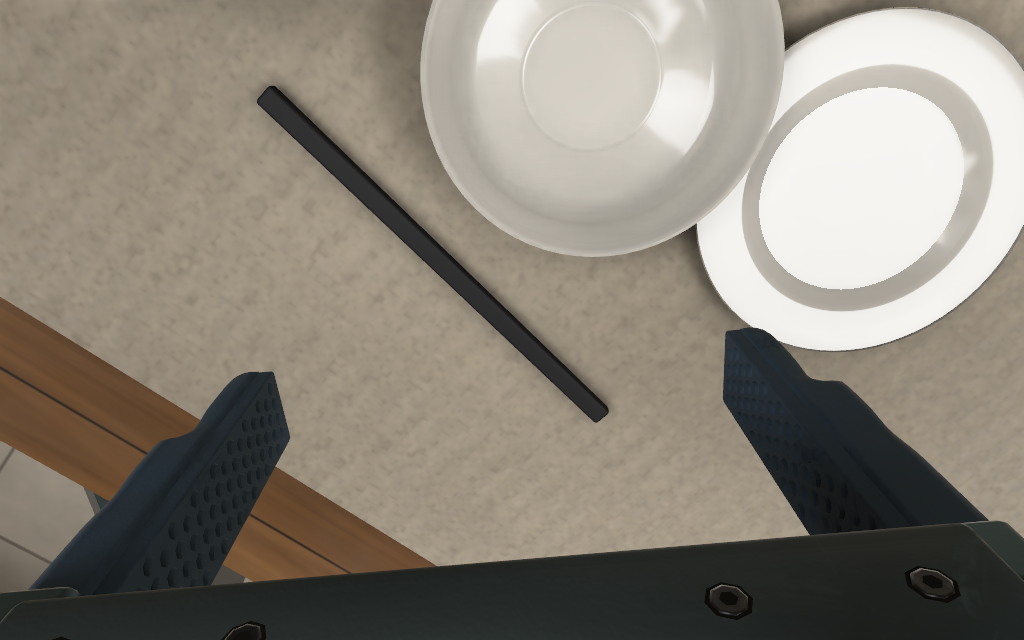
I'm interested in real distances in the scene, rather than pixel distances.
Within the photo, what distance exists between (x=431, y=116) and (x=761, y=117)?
5.89 inches

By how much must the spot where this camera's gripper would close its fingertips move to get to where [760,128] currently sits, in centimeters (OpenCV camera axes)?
(11.6, -10.4, 13.2)

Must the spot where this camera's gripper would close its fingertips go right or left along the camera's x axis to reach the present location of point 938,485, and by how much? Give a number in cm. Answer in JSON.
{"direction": "right", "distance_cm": 6.7}

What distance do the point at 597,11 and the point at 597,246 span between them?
11.2 centimetres

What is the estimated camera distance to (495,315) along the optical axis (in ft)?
1.205

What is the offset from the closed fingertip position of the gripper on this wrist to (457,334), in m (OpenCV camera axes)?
(-0.029, -0.008, 0.217)

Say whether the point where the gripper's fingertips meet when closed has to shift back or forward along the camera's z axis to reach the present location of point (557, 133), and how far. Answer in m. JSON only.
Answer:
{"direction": "forward", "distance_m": 0.168}

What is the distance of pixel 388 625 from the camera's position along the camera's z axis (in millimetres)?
67

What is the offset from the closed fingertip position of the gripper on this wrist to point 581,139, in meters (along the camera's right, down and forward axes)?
(0.038, -0.109, 0.169)

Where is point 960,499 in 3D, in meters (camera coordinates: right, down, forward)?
(0.066, 0.026, 0.095)

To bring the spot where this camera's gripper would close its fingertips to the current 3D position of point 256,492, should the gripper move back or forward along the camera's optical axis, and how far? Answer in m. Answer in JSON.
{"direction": "back", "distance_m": 0.021}

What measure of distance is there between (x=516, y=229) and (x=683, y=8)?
0.129 metres

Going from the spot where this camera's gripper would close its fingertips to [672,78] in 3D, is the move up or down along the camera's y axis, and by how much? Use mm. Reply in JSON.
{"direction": "up", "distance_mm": 135}

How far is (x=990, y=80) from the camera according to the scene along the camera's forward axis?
319 mm

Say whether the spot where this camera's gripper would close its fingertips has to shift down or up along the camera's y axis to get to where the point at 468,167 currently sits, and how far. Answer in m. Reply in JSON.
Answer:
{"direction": "up", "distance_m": 0.089}

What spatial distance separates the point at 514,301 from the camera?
373 mm

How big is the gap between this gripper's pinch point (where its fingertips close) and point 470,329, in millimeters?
217

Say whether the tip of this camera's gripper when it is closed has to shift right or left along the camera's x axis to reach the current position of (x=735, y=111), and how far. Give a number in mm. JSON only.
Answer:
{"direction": "right", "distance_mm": 109}

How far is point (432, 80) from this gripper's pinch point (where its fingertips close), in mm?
178

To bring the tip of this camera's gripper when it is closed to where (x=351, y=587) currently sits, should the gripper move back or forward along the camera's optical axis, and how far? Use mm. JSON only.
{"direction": "back", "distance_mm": 90}
